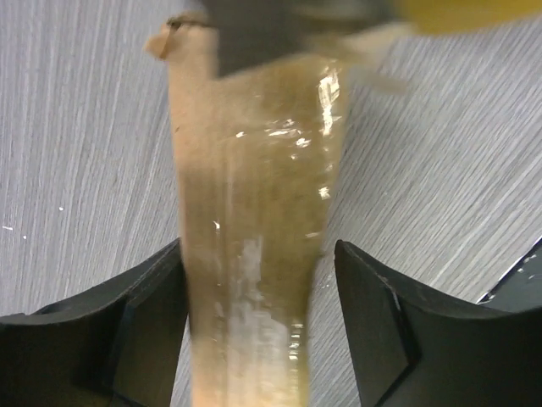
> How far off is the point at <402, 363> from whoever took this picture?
7.4 cm
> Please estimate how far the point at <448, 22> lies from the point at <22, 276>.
37.5 cm
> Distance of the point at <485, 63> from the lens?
15.7 cm
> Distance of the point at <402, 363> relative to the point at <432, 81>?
14.3 cm
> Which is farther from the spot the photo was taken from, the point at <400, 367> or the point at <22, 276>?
The point at <22, 276>
